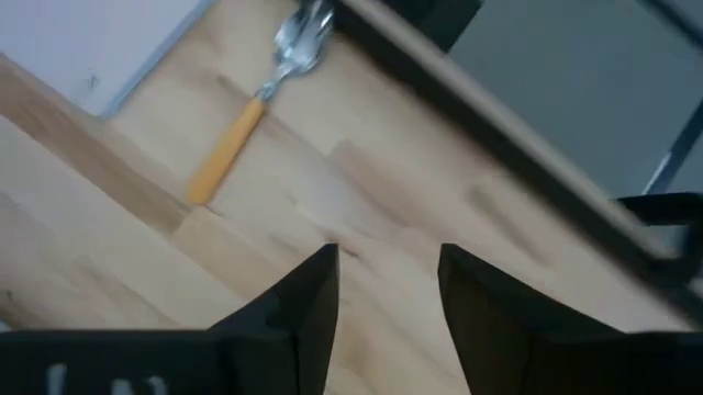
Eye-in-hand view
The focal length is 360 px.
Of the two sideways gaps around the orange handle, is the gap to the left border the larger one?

no

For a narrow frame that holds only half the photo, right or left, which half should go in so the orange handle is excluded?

right

